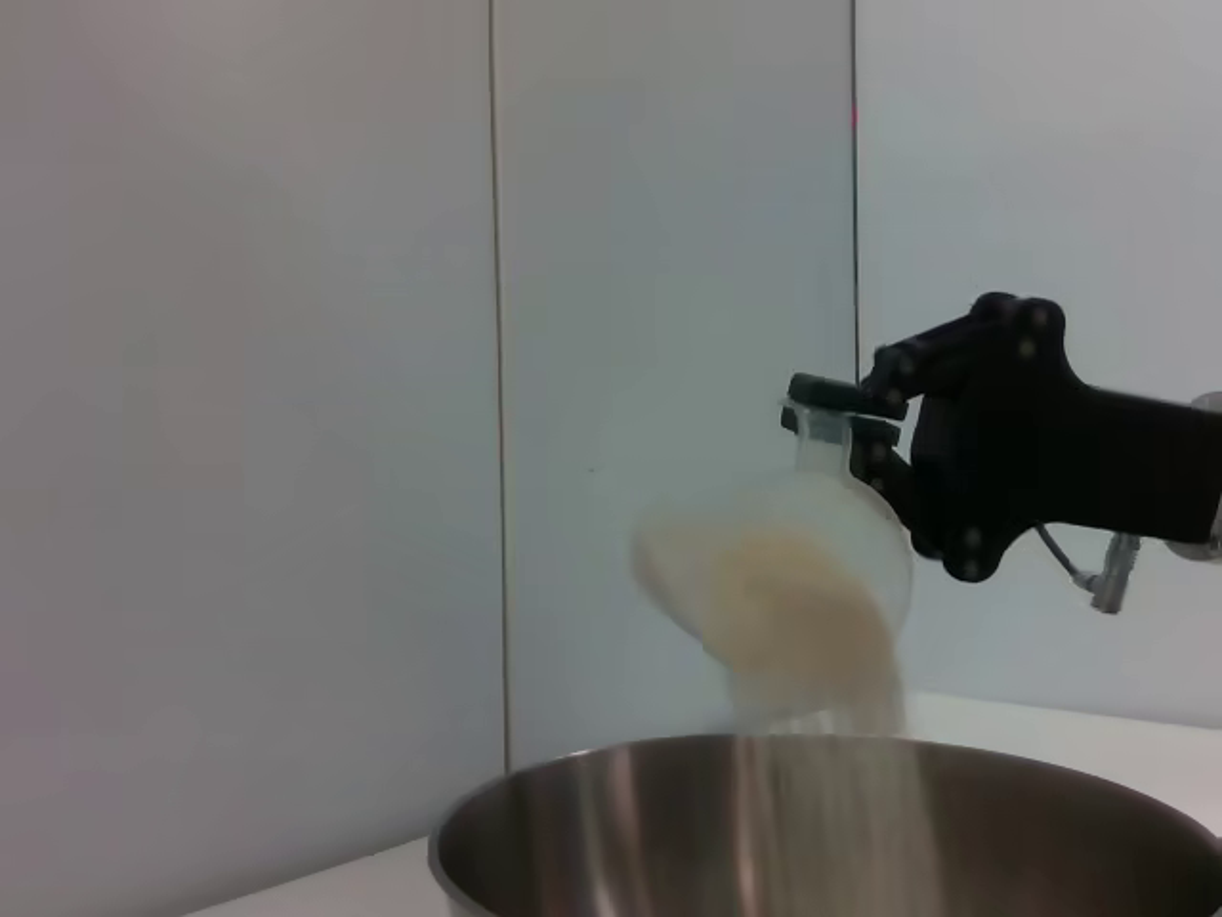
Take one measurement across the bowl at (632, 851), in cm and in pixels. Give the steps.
Physical span ≈ 21.6 cm
Edges: (440, 826), (1201, 826)
Span in pixels = 1201 − 440 = 761 px
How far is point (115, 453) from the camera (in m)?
0.507
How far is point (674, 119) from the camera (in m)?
0.797
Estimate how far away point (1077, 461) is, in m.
0.352
